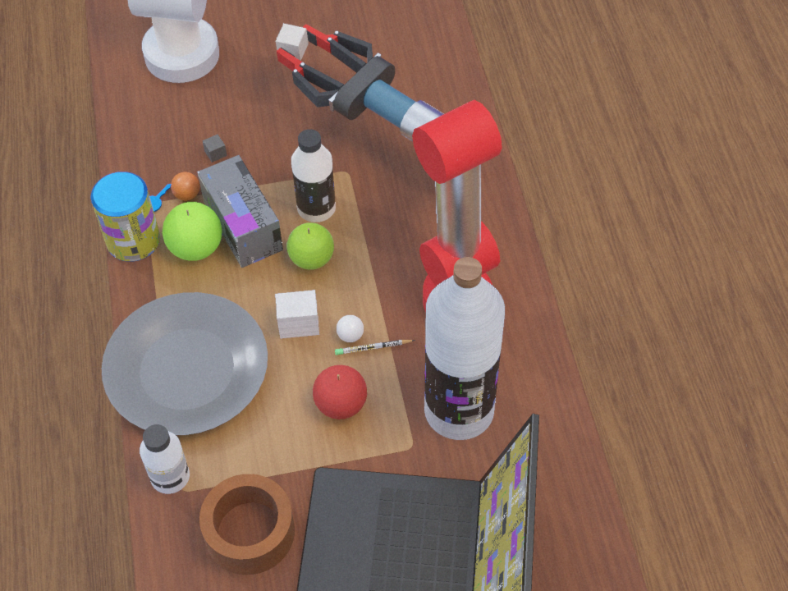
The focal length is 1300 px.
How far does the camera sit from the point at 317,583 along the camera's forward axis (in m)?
1.499

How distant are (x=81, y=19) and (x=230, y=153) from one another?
5.282 feet

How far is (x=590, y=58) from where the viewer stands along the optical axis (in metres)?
3.200

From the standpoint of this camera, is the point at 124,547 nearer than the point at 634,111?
Yes

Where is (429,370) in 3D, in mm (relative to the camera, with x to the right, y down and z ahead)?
(42, 88, 1516)

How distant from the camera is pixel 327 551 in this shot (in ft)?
4.988

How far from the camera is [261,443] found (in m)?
1.612

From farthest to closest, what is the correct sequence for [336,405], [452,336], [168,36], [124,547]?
[124,547] > [168,36] > [336,405] > [452,336]

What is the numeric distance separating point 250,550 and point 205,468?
0.152m

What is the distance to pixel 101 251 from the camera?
2.896m

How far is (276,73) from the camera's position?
1956 millimetres

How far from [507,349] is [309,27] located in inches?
21.09

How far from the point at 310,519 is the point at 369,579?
0.104m

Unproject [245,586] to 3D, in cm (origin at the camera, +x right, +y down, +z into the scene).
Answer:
(-17.4, 33.9, 151.0)

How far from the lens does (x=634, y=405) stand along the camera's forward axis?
8.736ft

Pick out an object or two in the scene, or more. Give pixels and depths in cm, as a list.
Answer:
- bottle (313, 178): 172.0 cm
- block (297, 313): 165.8 cm

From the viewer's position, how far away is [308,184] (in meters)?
1.730

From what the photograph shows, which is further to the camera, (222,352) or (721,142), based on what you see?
(721,142)
